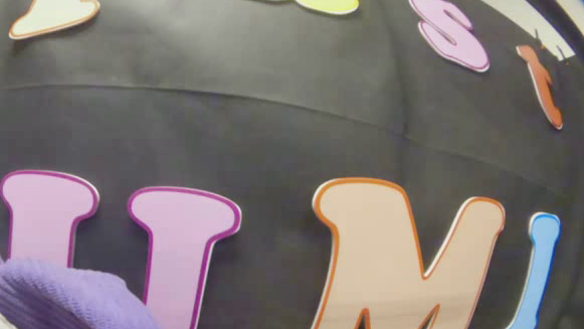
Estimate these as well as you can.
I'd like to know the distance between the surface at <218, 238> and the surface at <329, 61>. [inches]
11.8 in
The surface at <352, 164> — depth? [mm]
382 mm
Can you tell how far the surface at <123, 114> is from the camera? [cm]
34.6 cm
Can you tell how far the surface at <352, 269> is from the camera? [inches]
13.4 in
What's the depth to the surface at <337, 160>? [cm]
37.9 cm
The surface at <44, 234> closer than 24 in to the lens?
yes
